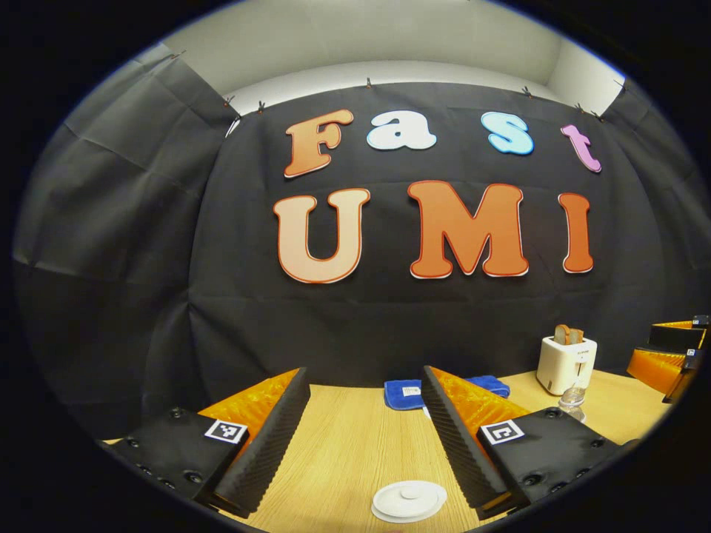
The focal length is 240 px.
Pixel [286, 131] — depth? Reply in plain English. It's about 78.1 centimetres away.
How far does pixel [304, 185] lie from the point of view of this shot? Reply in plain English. Looks like 74.8 centimetres.
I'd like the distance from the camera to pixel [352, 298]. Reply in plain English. About 68.5 centimetres.
